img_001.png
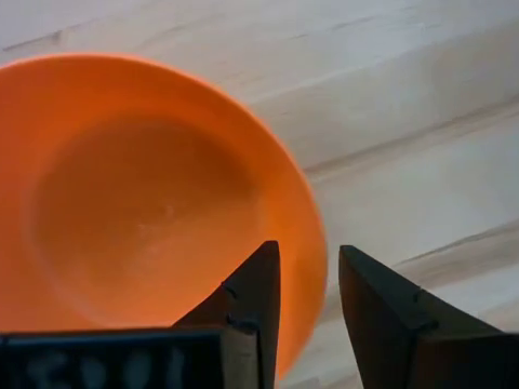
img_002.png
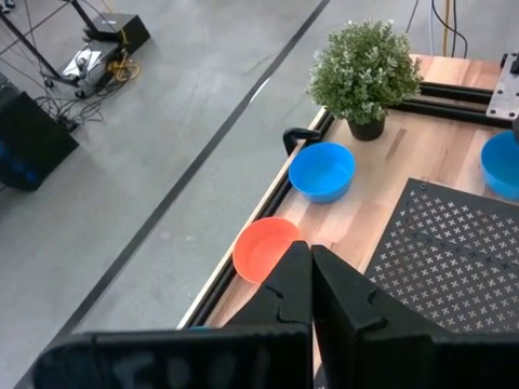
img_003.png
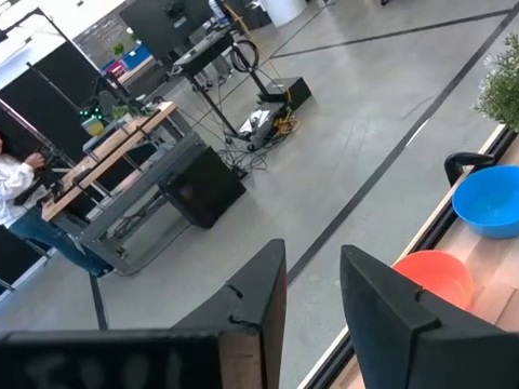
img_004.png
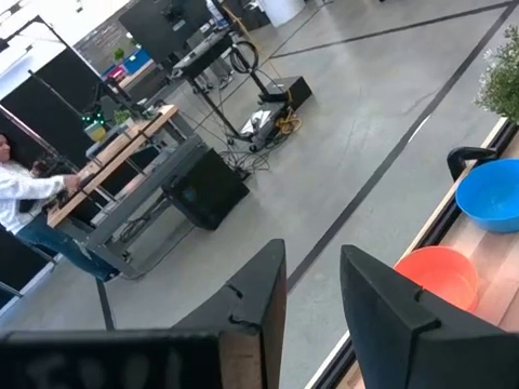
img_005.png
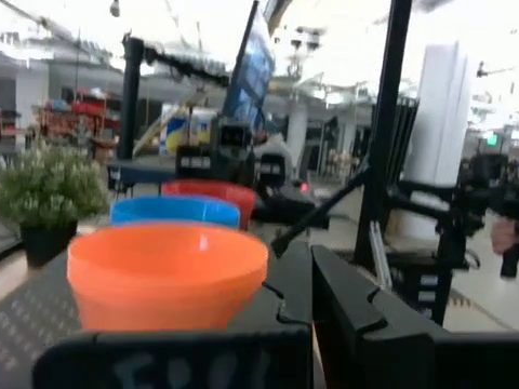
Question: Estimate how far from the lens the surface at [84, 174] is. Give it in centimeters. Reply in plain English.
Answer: From the lens, the surface at [84, 174] is about 67.1 cm away.

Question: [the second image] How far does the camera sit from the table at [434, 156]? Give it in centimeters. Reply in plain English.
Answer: In camera coordinates, the table at [434, 156] has a depth of 61.6 cm.

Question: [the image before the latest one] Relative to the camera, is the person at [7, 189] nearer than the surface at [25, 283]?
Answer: Yes

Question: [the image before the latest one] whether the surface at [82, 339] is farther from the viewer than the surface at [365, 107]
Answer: No

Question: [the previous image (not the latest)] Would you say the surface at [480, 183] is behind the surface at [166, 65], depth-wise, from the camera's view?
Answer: No

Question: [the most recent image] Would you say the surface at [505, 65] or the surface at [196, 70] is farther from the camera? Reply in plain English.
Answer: Ranking the surface at [505, 65] and the surface at [196, 70] by depth, the farther comes out as the surface at [505, 65].

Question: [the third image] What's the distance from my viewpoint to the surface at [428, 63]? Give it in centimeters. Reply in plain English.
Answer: From where the picture was taken, the surface at [428, 63] is about 264.1 cm away.

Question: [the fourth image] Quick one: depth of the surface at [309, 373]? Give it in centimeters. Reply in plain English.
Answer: The surface at [309, 373] has a depth from the camera of 143.8 cm.

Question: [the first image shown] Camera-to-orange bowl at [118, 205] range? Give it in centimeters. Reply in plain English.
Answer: The distance between the lens and the orange bowl at [118, 205] is 14.0 cm.

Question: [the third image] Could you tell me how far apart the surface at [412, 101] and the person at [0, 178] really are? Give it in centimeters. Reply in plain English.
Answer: The person at [0, 178] lies at a distance from the surface at [412, 101] of about 282.3 cm.

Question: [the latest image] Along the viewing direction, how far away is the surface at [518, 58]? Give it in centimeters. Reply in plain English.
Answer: From the lens, the surface at [518, 58] is about 385.8 cm away.

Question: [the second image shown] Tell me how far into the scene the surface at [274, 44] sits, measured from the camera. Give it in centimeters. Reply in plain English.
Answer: The surface at [274, 44] is at a depth of 258.5 cm.

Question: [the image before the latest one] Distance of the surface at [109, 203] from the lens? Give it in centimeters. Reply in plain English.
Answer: The distance between the camera and the surface at [109, 203] comes out to 288.5 cm.

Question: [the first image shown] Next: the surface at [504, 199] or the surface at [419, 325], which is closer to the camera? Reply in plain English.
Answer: When the surface at [504, 199] and the surface at [419, 325] are compared by distance to the camera, the closer is the surface at [419, 325].

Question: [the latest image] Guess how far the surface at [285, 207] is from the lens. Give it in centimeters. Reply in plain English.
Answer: From where the picture was taken, the surface at [285, 207] is about 99.3 cm away.

